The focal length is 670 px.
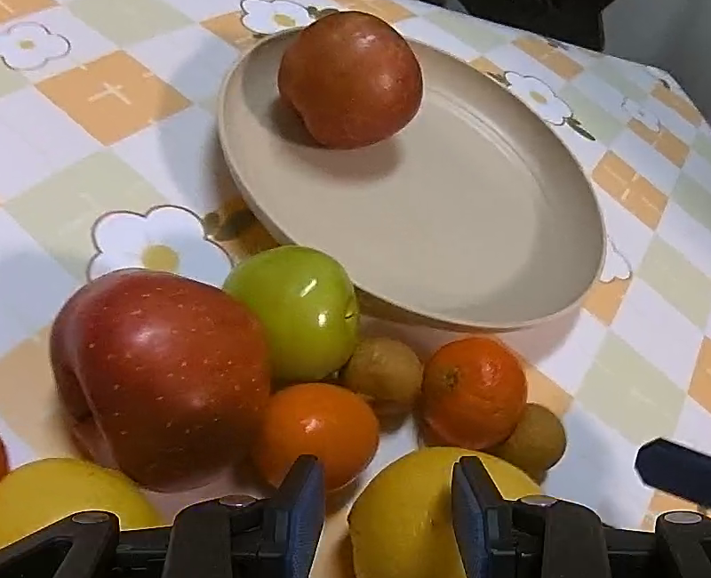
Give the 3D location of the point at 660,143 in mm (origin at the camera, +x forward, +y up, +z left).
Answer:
(477, 117, -239)

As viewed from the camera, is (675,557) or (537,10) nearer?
(675,557)

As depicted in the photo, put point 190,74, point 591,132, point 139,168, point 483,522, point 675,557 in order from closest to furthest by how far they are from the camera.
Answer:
point 675,557 → point 483,522 → point 139,168 → point 190,74 → point 591,132

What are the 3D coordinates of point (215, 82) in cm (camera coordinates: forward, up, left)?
(32.0, 10.4, 7.1)

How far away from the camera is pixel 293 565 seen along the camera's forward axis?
10.3 centimetres

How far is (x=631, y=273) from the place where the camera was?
35.1cm

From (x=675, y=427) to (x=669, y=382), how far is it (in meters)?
0.026

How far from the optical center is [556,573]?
3.09 inches

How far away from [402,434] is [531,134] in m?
0.204

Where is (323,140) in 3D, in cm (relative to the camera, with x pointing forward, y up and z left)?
(29.5, 6.7, 1.5)

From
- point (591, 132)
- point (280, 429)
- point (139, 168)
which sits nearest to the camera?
point (280, 429)

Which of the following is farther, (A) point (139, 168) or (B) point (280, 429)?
(A) point (139, 168)

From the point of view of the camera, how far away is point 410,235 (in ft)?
0.971

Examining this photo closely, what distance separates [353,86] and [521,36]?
29.2cm

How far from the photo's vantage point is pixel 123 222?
0.248 metres

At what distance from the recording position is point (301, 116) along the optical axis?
0.958ft

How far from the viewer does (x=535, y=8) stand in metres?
1.180

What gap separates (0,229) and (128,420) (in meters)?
0.118

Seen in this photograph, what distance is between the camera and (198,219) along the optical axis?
262 mm

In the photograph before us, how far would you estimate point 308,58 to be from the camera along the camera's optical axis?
0.911 feet

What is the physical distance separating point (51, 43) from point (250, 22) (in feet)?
0.392

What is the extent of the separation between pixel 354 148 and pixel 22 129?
15.0cm

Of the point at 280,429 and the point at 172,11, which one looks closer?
the point at 280,429
